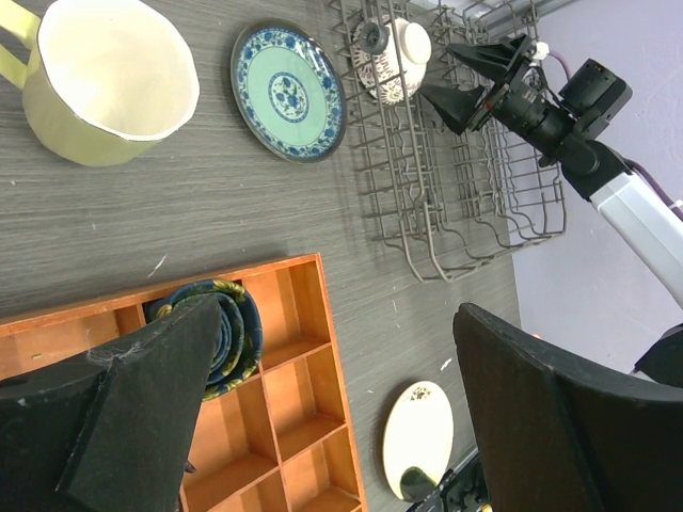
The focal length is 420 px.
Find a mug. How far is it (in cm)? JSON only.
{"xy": [107, 80], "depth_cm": 28.9}
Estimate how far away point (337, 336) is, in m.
0.48
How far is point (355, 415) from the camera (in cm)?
49.2
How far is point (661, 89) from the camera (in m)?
0.66
